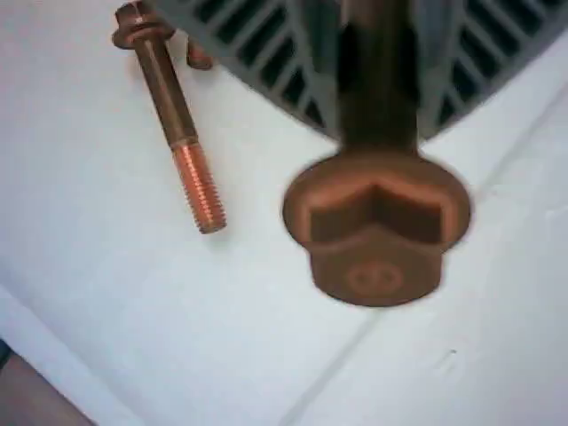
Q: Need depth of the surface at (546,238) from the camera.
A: 291 mm
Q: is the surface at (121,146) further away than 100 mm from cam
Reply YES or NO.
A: YES
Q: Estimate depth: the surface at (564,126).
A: 290 mm
